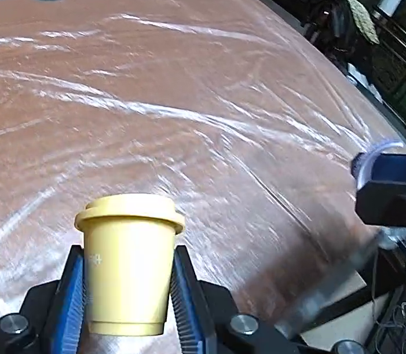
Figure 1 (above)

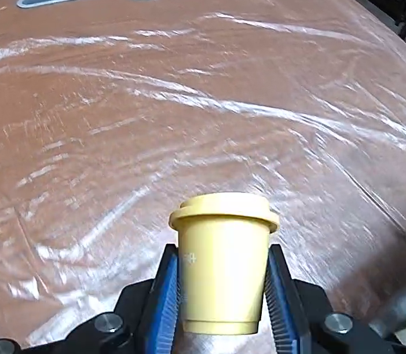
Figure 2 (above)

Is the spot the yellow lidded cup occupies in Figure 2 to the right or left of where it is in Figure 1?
right
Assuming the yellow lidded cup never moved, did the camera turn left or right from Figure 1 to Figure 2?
left
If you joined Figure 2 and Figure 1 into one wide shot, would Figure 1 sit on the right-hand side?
yes
